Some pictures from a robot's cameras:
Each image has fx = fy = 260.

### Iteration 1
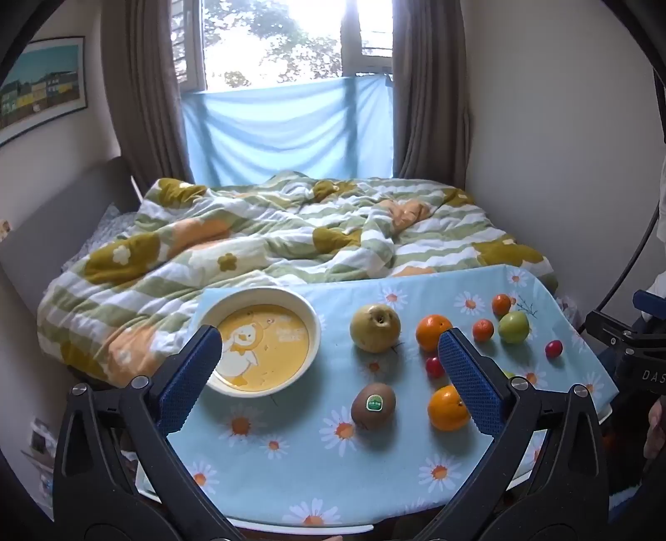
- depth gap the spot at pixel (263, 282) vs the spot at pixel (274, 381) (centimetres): 39.1
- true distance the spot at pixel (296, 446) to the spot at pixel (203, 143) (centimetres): 166.5
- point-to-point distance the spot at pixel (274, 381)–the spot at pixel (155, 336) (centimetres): 50.3

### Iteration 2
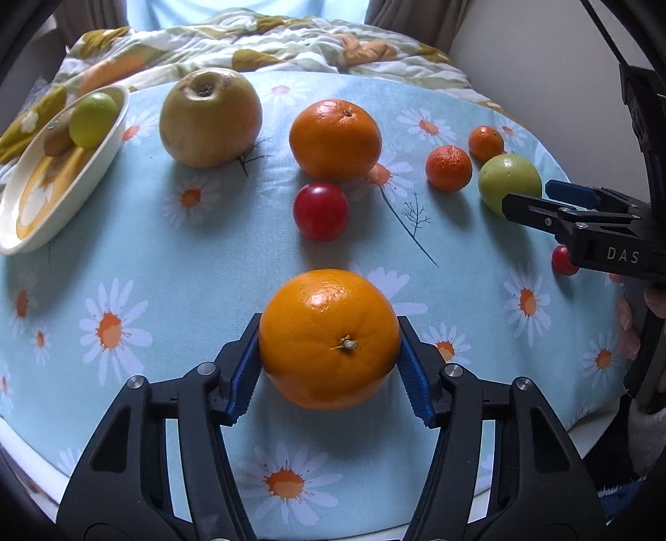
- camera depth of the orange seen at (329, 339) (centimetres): 8.0

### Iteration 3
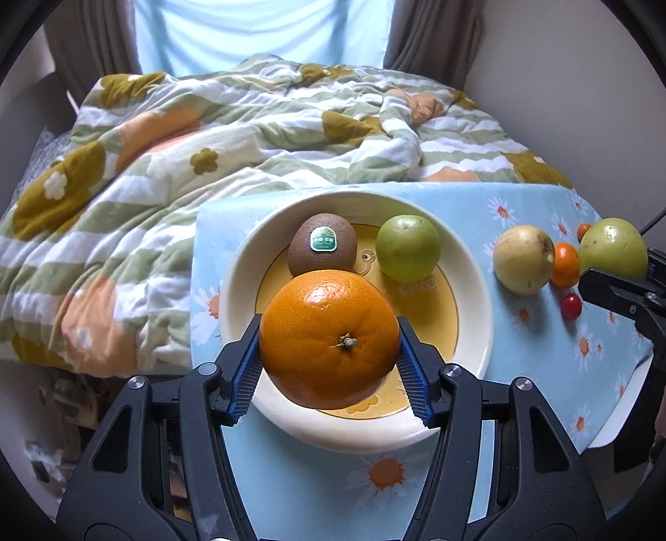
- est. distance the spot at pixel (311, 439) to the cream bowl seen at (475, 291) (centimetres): 16.0
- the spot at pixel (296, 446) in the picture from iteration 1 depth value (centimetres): 24.1
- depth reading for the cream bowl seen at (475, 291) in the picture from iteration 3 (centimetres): 18.1
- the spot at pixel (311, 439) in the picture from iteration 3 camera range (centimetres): 11.6
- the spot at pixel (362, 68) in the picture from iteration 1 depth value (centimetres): 122.4
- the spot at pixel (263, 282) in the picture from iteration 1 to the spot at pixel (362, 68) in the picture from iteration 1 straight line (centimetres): 134.7
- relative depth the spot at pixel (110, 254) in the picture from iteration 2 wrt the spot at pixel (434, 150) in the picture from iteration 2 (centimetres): -4.5
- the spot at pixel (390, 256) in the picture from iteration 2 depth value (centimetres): 15.0
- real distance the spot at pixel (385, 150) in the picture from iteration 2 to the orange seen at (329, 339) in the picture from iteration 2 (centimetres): 16.0
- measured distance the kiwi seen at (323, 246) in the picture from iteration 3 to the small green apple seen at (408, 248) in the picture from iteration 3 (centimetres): 5.9
